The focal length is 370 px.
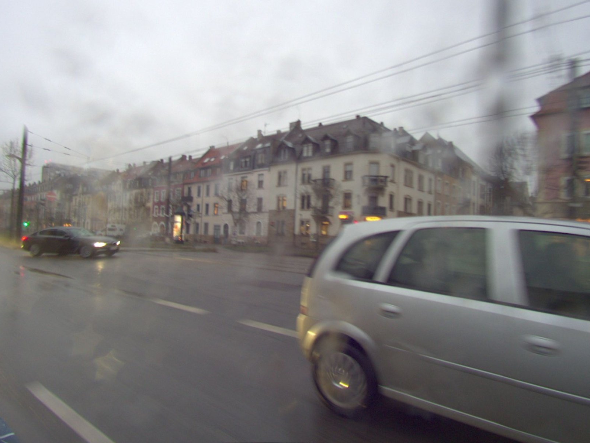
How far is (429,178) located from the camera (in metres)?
54.5

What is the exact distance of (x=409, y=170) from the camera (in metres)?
49.1

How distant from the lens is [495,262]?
2.49 m

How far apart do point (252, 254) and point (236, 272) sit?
25.2m

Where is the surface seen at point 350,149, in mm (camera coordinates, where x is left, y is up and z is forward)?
(-6666, 8534, 45693)

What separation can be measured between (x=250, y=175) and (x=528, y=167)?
3818 cm

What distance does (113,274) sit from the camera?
1169cm

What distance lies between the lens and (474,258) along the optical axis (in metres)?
2.51

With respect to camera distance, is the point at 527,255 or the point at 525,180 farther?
the point at 525,180

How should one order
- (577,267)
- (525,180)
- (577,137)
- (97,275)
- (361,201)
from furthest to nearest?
1. (361,201)
2. (577,137)
3. (525,180)
4. (97,275)
5. (577,267)

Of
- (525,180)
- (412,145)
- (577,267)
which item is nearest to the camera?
(577,267)

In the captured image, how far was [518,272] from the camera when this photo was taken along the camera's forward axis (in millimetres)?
2372

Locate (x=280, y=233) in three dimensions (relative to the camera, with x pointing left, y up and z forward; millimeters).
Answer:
(2129, -1691, 51996)

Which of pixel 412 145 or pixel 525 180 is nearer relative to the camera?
pixel 525 180

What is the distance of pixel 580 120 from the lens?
31.5 m

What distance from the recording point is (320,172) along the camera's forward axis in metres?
48.3

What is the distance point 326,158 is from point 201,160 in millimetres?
33320

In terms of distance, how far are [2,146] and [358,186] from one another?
115 ft

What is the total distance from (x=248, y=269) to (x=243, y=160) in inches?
1824

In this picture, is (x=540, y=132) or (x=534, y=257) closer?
(x=534, y=257)

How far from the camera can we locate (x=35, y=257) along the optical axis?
17.4 meters

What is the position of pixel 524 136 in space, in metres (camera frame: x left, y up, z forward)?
(-15.16, 5.49, 25.63)

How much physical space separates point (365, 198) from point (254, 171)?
63.7ft
